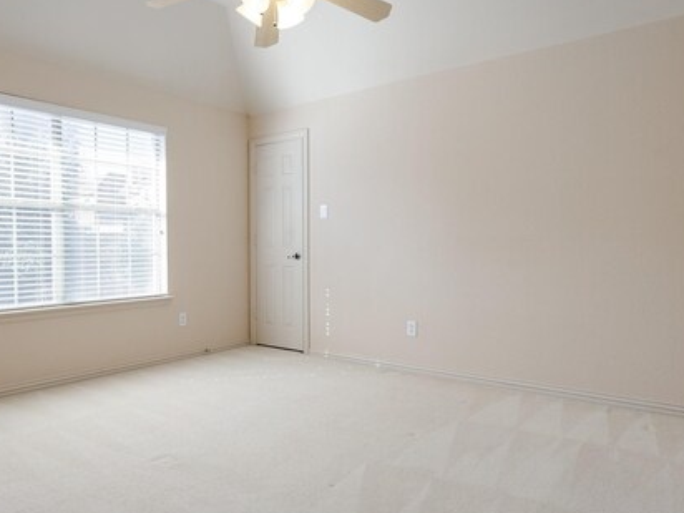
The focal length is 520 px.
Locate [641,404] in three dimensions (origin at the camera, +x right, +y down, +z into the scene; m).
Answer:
(1.90, 0.94, 3.53)

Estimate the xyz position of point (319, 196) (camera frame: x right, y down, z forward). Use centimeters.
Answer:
(-23, -57, 496)

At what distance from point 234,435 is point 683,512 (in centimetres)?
209

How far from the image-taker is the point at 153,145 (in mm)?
4561

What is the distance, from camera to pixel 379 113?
4.56 meters

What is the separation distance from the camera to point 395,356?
14.9ft

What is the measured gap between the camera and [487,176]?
406cm

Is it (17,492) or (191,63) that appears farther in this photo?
(191,63)

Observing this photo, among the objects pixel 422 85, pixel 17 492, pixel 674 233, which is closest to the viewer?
pixel 17 492

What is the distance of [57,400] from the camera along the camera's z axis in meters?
3.44

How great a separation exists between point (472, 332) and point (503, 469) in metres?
1.64

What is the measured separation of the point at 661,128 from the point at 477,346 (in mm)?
1897

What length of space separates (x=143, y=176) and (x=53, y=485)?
289 centimetres

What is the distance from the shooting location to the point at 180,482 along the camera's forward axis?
7.64 feet

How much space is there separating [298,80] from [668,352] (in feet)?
11.7

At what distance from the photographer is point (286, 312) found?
5.23 metres

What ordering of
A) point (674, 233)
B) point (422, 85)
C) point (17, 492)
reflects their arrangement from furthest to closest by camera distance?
point (422, 85) → point (674, 233) → point (17, 492)

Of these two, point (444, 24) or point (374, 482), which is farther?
point (444, 24)

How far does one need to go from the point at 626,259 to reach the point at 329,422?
7.20ft

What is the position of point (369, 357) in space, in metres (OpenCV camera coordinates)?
(0.23, 0.90, 4.69)

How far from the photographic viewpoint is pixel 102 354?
4116mm

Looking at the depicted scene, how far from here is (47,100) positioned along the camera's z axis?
12.1ft
